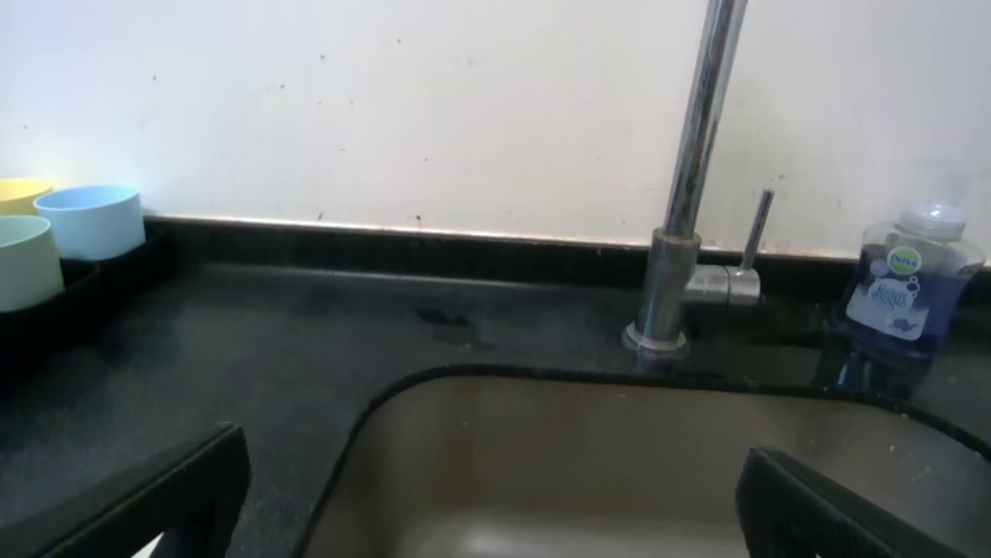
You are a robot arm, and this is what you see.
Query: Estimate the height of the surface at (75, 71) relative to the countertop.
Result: 7.1 inches.
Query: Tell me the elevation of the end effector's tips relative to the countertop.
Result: 6.6 inches.
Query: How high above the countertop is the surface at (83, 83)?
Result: 6.8 inches.
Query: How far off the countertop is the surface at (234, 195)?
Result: 2.8 inches.
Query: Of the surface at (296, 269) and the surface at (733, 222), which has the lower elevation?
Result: The surface at (296, 269).
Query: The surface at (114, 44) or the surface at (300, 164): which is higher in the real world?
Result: The surface at (114, 44).
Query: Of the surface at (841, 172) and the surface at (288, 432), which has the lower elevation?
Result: The surface at (288, 432).
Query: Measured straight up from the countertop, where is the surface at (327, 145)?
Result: 5.0 inches.
